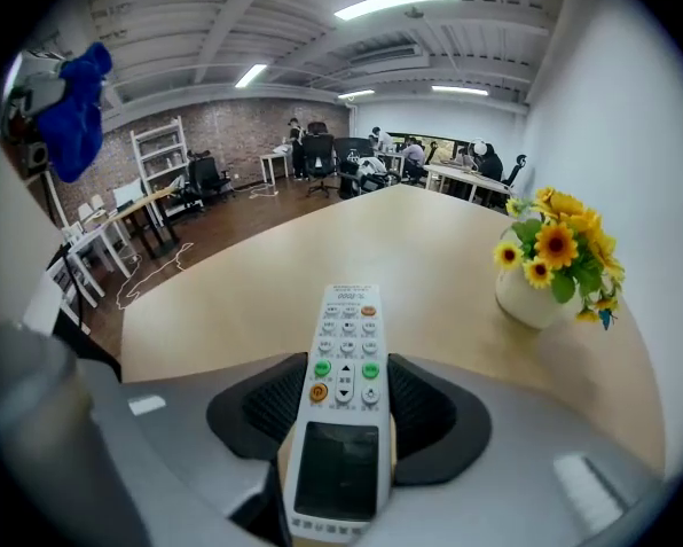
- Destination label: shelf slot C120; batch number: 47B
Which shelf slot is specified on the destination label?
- C120
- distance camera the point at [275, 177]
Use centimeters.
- approx. 429.1 cm
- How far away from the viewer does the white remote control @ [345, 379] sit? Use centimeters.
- approx. 9.3 cm
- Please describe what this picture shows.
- A gripper holds a white remote control over a light wooden table with a pot of yellow flowers, in an office where several people are gathered around desks in the background.
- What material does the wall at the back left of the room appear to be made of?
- Brick
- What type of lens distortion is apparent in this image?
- Wide-angle fisheye distortion
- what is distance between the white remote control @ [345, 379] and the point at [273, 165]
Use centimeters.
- approx. 531.4 cm
